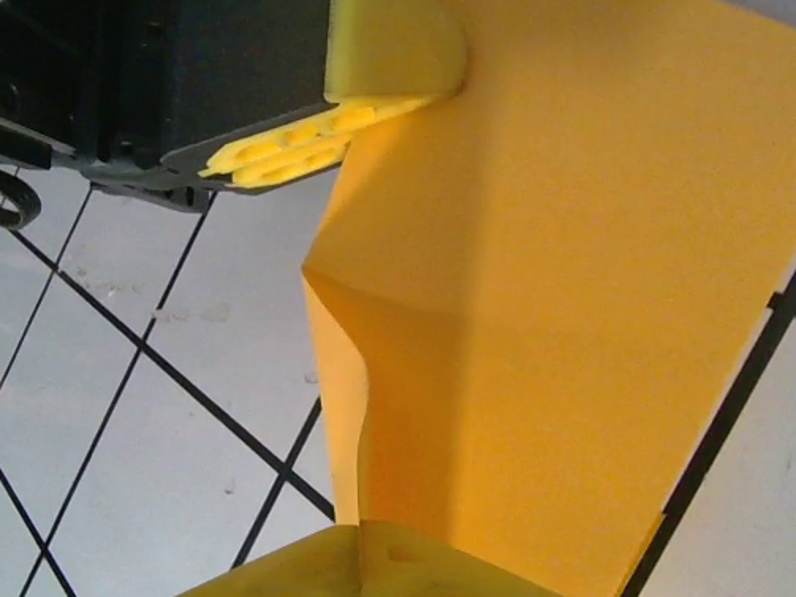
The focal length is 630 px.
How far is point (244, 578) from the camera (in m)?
0.074
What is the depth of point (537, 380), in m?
0.134
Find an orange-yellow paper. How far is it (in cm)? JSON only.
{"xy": [551, 254], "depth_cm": 13.3}
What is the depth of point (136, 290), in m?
0.275
